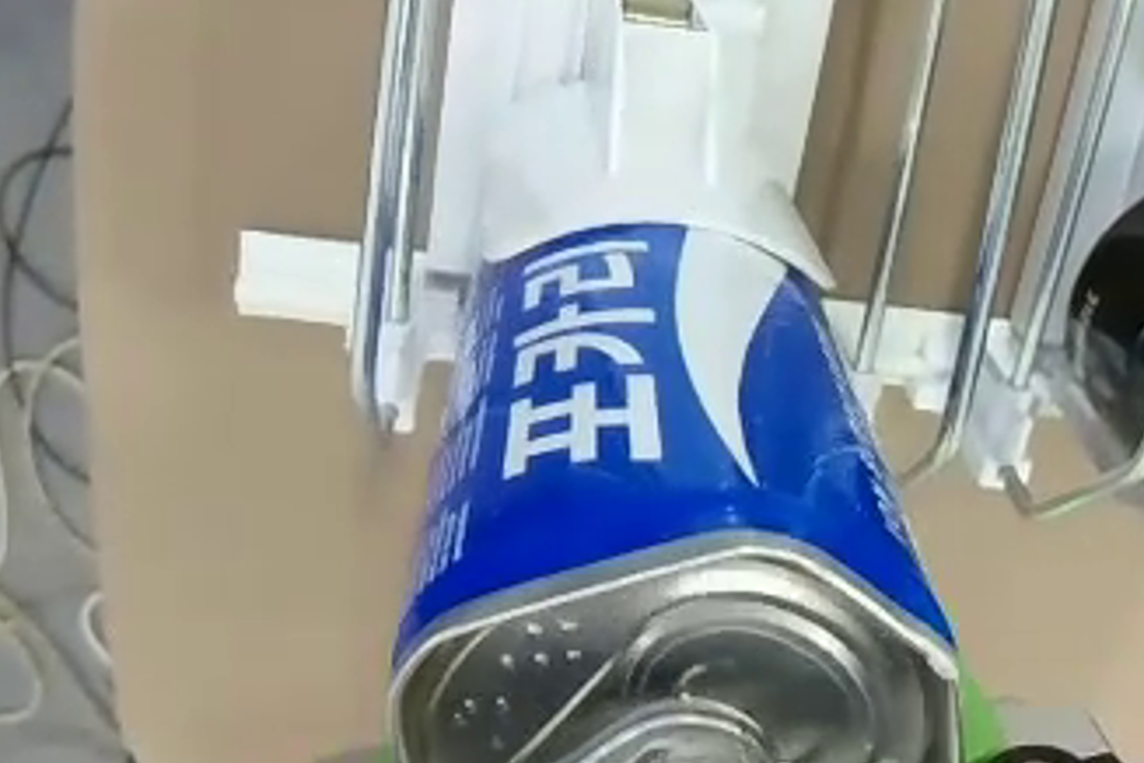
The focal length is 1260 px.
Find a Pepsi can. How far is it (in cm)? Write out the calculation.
Pixel: (673, 687)
Opposite edges: (397, 648), (899, 522)
Apparent size = √((899 - 397)² + (648 - 522)²) = 518 px
Physical size ≈ 4.7 cm
Distance from the camera = focal length × physical size / apparent size = 1260 × 4.7 / 518 = 11.4 cm
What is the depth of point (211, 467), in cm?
25.4
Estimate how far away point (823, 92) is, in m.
0.226
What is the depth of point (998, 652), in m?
0.288
